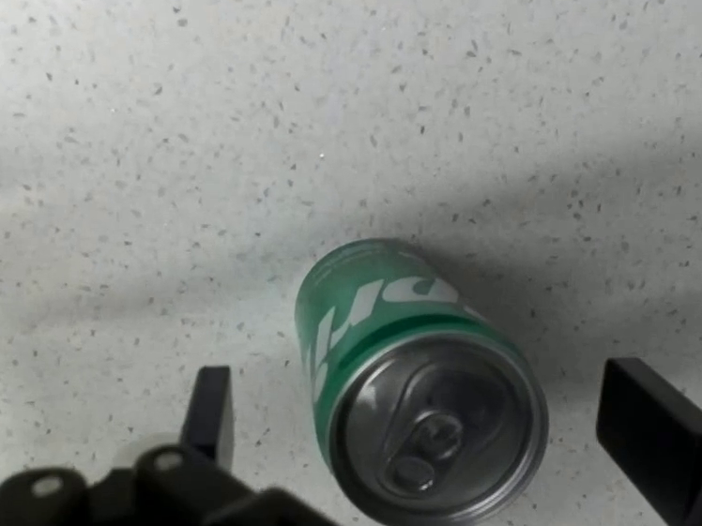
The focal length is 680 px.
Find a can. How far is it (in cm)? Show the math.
Position in the image: (429, 407)
Edge pixels: (330, 467), (480, 313)
Span in pixels = √((480 − 330)² + (467 − 313)²) = 215 px
Physical span ≈ 5.2 cm
Distance = focal length × physical span / span in pixels = 680 × 5.2 / 215 = 16.4 cm
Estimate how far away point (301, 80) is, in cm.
23.7
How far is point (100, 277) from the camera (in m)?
0.255
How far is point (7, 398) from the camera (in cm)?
26.7
